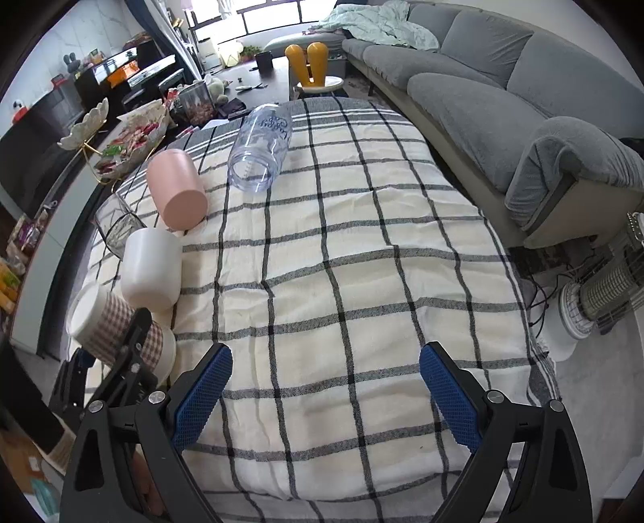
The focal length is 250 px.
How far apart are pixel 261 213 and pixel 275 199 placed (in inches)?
0.94

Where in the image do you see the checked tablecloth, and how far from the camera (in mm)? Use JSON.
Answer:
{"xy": [342, 262], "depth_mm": 219}

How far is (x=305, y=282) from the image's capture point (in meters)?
0.217

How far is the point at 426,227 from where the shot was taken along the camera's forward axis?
0.760ft

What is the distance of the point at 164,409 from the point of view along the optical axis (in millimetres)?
61

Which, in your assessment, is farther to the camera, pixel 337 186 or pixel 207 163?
pixel 207 163

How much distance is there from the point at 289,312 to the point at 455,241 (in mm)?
173

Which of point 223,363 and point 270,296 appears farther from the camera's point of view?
point 270,296

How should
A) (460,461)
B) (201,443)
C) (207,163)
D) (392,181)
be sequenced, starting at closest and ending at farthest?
1. (460,461)
2. (201,443)
3. (392,181)
4. (207,163)

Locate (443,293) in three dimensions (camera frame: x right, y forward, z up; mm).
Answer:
(102, 198, -14)

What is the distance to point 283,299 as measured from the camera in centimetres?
21.2

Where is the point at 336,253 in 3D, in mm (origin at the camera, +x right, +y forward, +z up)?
(10, 230, 22)

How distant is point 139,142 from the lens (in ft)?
1.573

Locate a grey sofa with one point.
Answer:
(502, 81)

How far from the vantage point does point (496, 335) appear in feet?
0.575

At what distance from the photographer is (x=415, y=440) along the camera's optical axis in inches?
5.79

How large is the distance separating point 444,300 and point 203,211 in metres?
0.274

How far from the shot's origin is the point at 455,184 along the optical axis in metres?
0.909

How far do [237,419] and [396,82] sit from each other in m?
1.279
